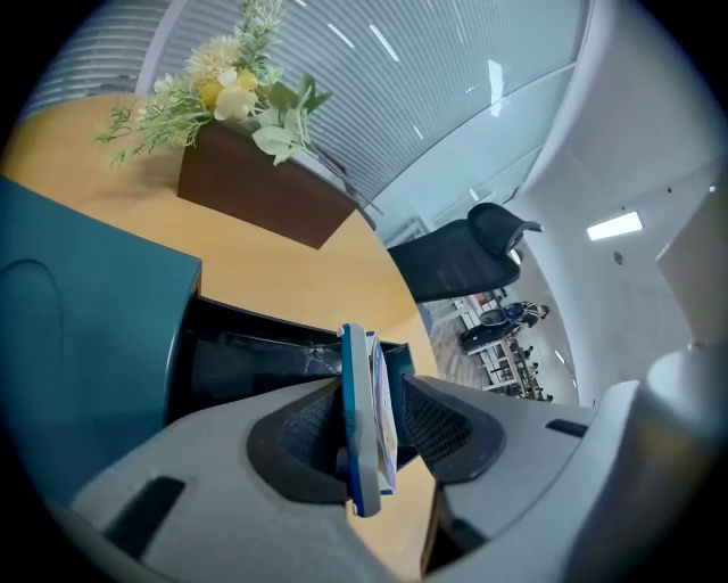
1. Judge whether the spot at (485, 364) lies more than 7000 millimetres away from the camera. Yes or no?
No.
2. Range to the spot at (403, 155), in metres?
Approximately 0.739 metres.
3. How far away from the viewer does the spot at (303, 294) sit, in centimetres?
Approximately 19.9 centimetres.
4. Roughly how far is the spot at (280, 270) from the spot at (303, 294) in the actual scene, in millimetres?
Approximately 40 millimetres.
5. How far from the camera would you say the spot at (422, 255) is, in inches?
Approximately 25.1 inches.
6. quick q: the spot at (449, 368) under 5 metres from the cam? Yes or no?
Yes.
